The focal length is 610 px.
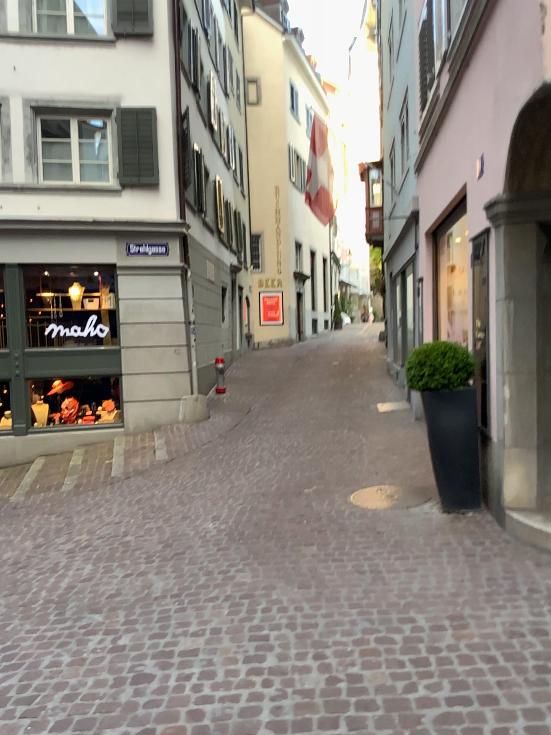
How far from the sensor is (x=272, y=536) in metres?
4.41

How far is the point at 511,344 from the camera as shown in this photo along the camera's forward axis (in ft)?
13.9

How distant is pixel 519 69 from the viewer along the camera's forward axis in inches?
183

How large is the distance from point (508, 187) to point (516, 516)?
224 cm

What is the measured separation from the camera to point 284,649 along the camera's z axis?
278 centimetres

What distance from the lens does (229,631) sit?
300cm

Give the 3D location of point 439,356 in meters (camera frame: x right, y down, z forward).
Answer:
(1.32, -0.03, 4.86)

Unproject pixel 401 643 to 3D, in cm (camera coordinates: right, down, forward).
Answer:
(57, 127, 273)

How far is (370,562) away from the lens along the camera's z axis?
374 cm

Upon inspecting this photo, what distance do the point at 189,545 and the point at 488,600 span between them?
217 centimetres

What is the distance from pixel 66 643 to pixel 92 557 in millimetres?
1338

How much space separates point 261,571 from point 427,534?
3.98ft

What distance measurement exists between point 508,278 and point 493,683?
2.72m

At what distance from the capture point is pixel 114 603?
354cm

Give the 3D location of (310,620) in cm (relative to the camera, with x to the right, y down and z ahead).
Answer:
(18, 131, 304)

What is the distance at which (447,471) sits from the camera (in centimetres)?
475

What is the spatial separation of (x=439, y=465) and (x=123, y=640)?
2.72 m

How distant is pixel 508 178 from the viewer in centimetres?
413
